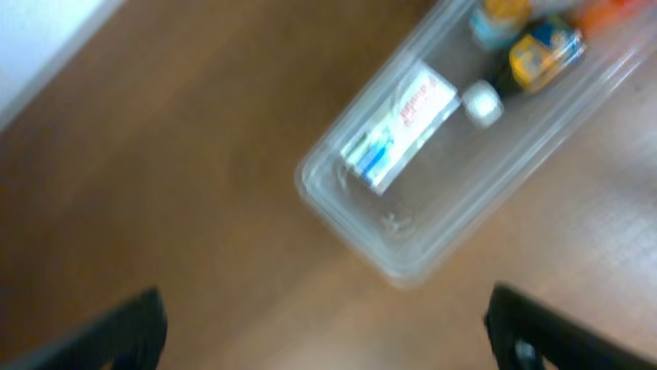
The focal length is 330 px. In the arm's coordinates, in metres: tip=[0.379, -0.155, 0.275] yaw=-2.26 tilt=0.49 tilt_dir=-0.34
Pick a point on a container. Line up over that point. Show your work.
Container: at (404, 226)
Spot straight below the gripper: (373, 218)
Error right in the picture: about 0.034 m
Error up in the picture: about -0.008 m
Picture right, in the arm's axes = (cos(yaw), sin(yaw)) = (cos(-2.26), sin(-2.26)) = (-0.636, -0.772)
Picture up, in the arm's axes = (-sin(yaw), cos(yaw)) = (0.772, -0.636)
Move = error right * picture right + error up * picture up = 0.034 * (-0.636, -0.772) + (-0.008) * (0.772, -0.636) = (-0.028, -0.021) m
New position = tip + move = (0.379, -0.155) + (-0.028, -0.021) = (0.351, -0.176) m
Distance to move = sqrt((-0.028)^2 + (-0.021)^2) = 0.035 m
Lined up before the move (within 0.02 m)? 0.035 >= 0.02, so no
